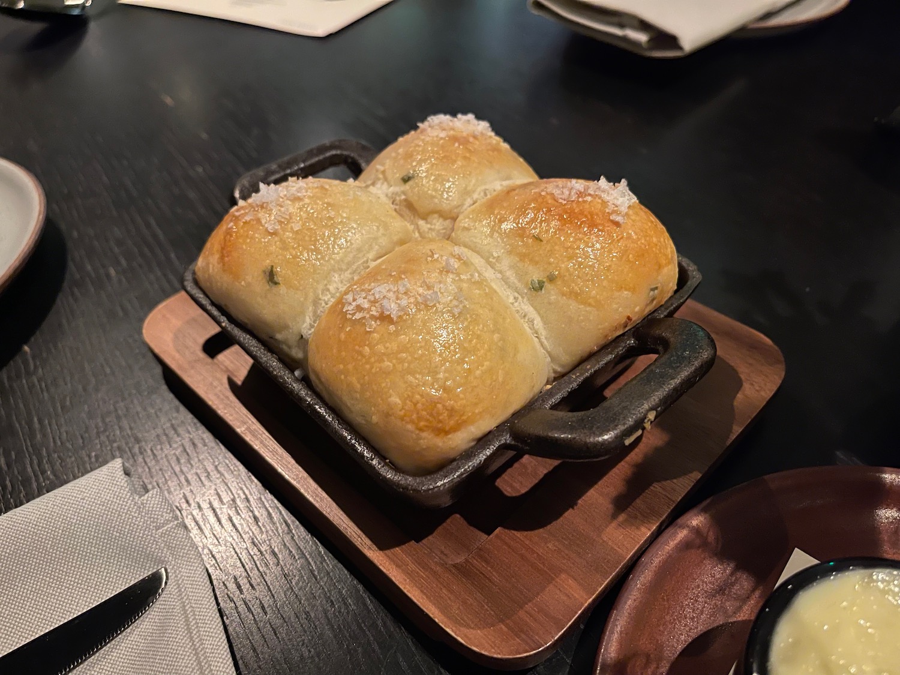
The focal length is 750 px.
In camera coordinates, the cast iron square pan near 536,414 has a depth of 9.1 inches.
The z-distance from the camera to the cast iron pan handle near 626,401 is 8.7 inches.
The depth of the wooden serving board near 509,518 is 10.0 inches.
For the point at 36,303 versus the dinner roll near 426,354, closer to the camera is the dinner roll near 426,354.
